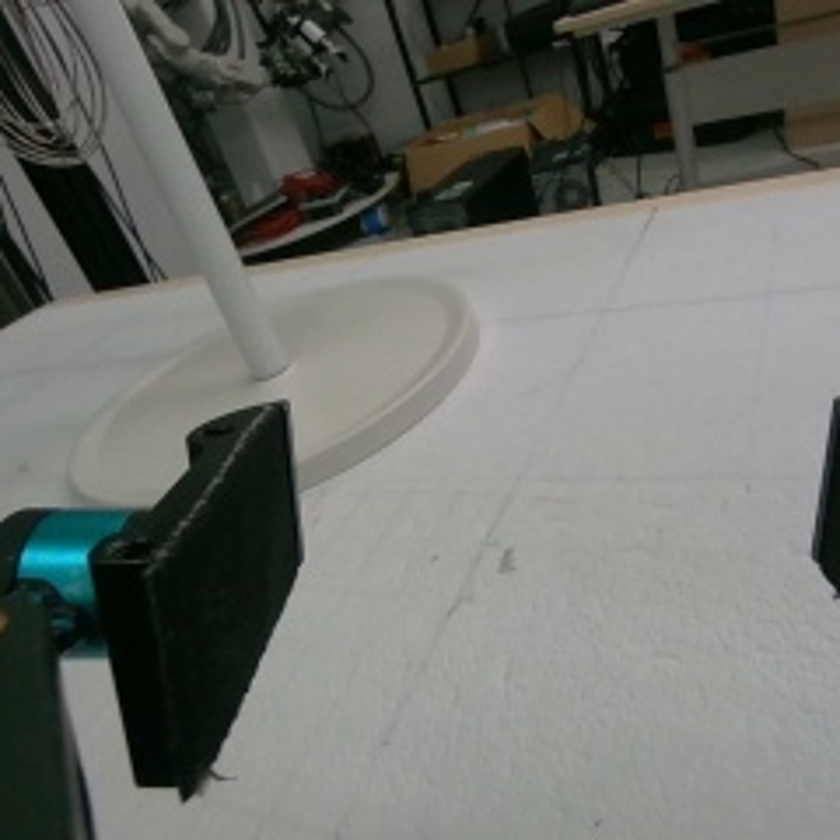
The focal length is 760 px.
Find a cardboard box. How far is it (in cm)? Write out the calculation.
Position in the image: (533, 120)
Endpoints: (407, 165), (568, 108)
Apparent size = sqrt((568 - 407)^2 + (165 - 108)^2) = 171 px
Actual size: about 58.9 cm
Distance from the camera = focal length * actual size / apparent size = 760 * 58.9 / 171 = 261.8 cm
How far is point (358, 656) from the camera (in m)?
0.21
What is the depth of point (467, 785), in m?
0.17
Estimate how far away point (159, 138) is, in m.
0.32
